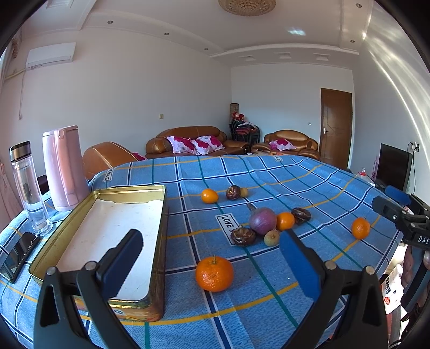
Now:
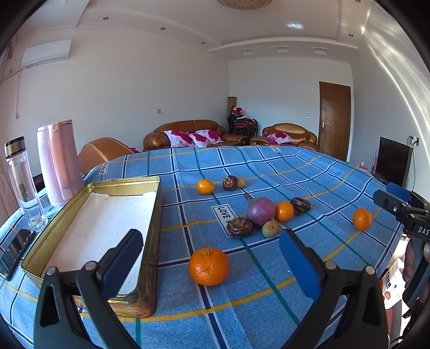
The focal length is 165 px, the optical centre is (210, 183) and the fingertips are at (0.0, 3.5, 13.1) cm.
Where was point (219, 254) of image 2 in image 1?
[224, 262]
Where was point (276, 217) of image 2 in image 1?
[277, 227]
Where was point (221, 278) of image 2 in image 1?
[225, 285]
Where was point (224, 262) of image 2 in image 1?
[229, 269]
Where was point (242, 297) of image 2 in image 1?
[244, 302]
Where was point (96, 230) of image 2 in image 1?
[102, 237]
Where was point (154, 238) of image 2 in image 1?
[161, 247]
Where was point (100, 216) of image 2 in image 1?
[105, 223]
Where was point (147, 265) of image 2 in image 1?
[156, 273]
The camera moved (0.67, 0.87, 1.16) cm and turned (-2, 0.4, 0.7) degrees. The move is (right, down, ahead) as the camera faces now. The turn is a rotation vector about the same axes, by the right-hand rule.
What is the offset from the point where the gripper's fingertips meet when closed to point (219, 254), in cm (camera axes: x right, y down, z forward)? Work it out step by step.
In image 1: (224, 262)
Lens distortion: small
Without the rotation = (224, 262) rotated by (2, -0.4, -0.7) degrees = (224, 255)
Disparity in x = 224 - 219 = 5 px, too small to triangulate
Depth ~ 17.1 cm
Right of the camera ~ 1.0 cm
Down from the camera ~ 7.8 cm
Offset = (right, down, depth) - fingertips = (1.0, 7.8, 17.1) - (0.0, 3.5, 13.1) = (1.0, 4.3, 4.0) cm
Between the fingers? no
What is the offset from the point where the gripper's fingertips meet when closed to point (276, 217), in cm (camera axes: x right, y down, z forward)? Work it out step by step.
In image 1: (277, 227)
Lens distortion: small
Without the rotation = (277, 227) rotated by (2, -0.4, -0.7) degrees = (276, 220)
Disparity in y = 220 - 217 = 3 px, too small to triangulate
Depth ~ 26.4 cm
Right of the camera ~ 11.4 cm
Down from the camera ~ 5.9 cm
Offset = (right, down, depth) - fingertips = (11.4, 5.9, 26.4) - (0.0, 3.5, 13.1) = (11.4, 2.4, 13.3) cm
Between the fingers? no
